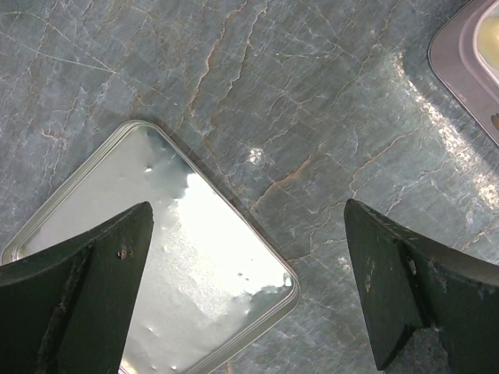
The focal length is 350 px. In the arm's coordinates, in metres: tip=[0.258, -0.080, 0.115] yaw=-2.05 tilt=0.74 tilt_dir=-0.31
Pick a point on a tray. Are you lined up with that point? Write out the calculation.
Tray: pixel (216, 286)
Where the gripper would land, going straight down: (270, 169)
Error right in the picture ≈ -0.043 m
Error up in the picture ≈ -0.093 m
Picture right, in the arm's axes = (cos(yaw), sin(yaw)) = (cos(-2.05), sin(-2.05)) = (-0.461, -0.887)
Picture up, in the arm's axes = (-sin(yaw), cos(yaw)) = (0.887, -0.461)
Move = error right × picture right + error up × picture up = -0.043 × (-0.461, -0.887) + (-0.093) × (0.887, -0.461) = (-0.063, 0.081) m
Target = tip + move = (0.258, -0.080) + (-0.063, 0.081) = (0.195, 0.001) m
Length of the move = √((-0.063)² + 0.081²) = 0.103 m
Lined up (within 0.02 m)? 0.103 ≥ 0.02, so no
